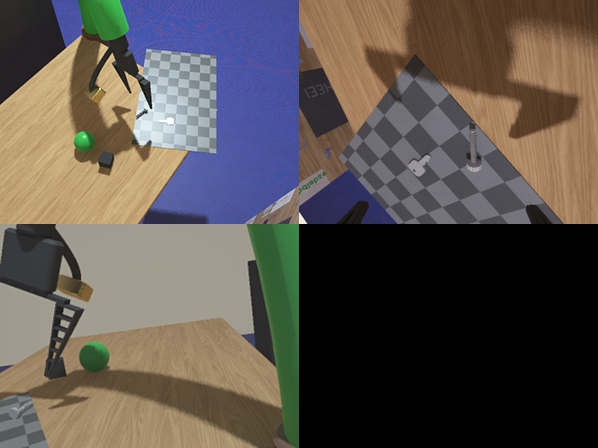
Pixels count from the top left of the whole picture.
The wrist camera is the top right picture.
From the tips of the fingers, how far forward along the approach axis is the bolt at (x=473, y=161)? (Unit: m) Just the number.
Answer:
0.058
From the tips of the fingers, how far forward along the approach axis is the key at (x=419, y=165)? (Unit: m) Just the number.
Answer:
0.094
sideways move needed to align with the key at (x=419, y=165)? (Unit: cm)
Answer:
3.6 left
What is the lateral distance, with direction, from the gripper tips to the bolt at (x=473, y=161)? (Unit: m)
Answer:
0.024 right
